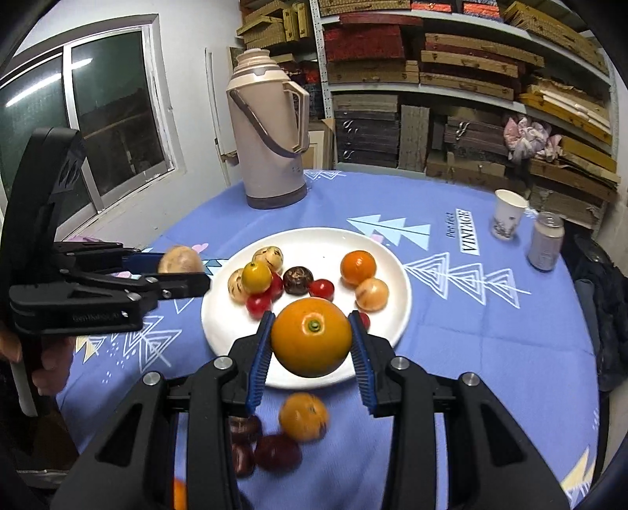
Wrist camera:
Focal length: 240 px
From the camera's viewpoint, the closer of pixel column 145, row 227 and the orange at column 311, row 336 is the orange at column 311, row 336.
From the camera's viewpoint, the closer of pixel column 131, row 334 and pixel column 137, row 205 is pixel column 131, row 334.
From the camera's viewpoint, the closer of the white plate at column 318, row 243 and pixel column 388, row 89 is the white plate at column 318, row 243.
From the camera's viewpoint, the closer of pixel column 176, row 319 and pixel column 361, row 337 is pixel column 361, row 337.
